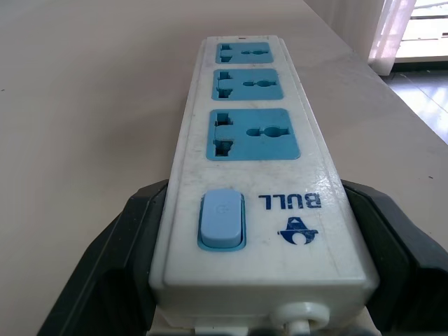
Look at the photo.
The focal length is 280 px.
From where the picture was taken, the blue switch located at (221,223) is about 7.2 centimetres away.
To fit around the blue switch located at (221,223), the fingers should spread 1.1 centimetres.
